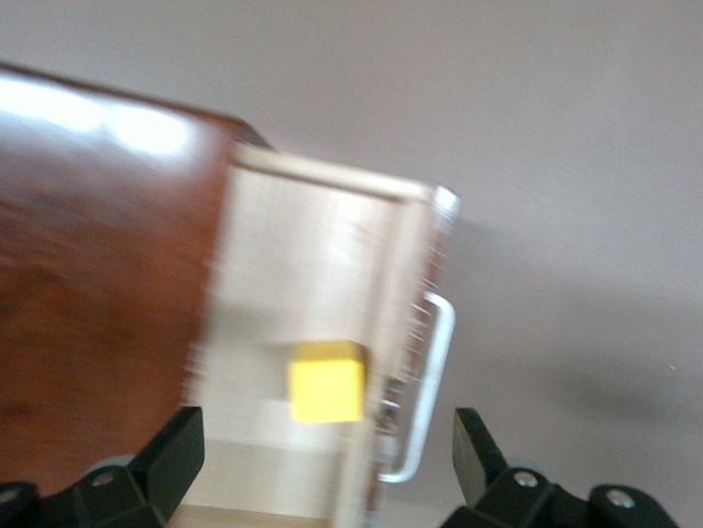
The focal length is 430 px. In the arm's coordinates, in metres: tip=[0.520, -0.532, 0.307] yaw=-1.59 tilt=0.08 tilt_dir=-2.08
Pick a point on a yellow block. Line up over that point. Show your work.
Yellow block: at (325, 369)
Going straight down, the gripper lands at: (327, 322)
Offset right in the image ≈ -0.002 m
Offset up in the image ≈ -0.025 m
Image right, in the arm's axes = (cos(yaw), sin(yaw)) = (cos(-1.59), sin(-1.59)) = (-0.019, -1.000)
Image up, in the arm's axes = (-sin(yaw), cos(yaw)) = (1.000, -0.019)
Move = offset right × image right + offset up × image up = -0.002 × (-0.019, -1.000) + (-0.025) × (1.000, -0.019) = (-0.025, 0.002) m
New position = tip + move = (0.520, -0.532) + (-0.025, 0.002) = (0.495, -0.530) m
Length of the move = √((-0.025)² + 0.002²) = 0.025 m
Already lined up (within 0.02 m)? 0.025 ≥ 0.02, so no
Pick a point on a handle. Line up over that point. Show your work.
Handle: at (445, 318)
Going straight down, the gripper lands at: (327, 322)
Offset right in the image ≈ 0.136 m
Offset up in the image ≈ -0.038 m
Image right, in the arm's axes = (cos(yaw), sin(yaw)) = (cos(-1.59), sin(-1.59)) = (-0.019, -1.000)
Image up, in the arm's axes = (-sin(yaw), cos(yaw)) = (1.000, -0.019)
Move = offset right × image right + offset up × image up = 0.136 × (-0.019, -1.000) + (-0.038) × (1.000, -0.019) = (-0.041, -0.135) m
New position = tip + move = (0.520, -0.532) + (-0.041, -0.135) = (0.479, -0.667) m
Length of the move = √((-0.041)² + (-0.135)²) = 0.141 m
Already lined up (within 0.02 m)? 0.141 ≥ 0.02, so no
